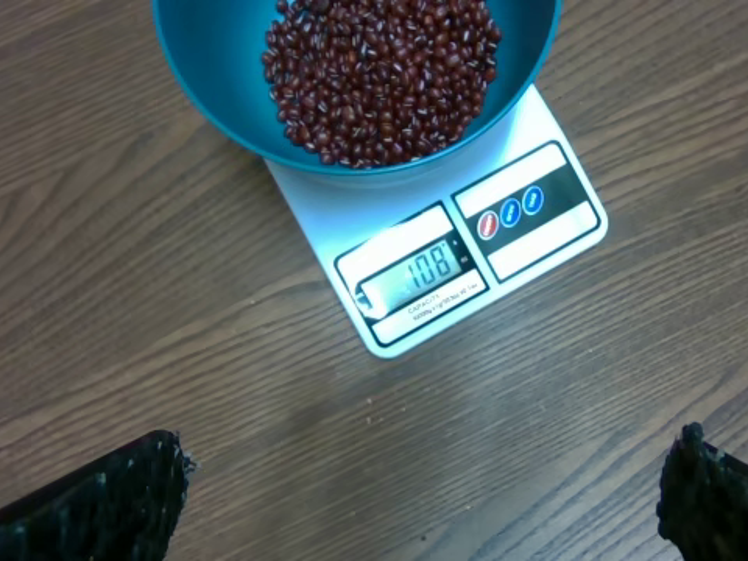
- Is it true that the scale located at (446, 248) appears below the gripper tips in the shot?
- no
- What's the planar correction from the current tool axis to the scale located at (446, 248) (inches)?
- right by 0.3 inches and down by 1.3 inches
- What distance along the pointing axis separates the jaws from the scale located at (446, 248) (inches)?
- 7.3 inches
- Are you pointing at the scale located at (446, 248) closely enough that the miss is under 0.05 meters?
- yes
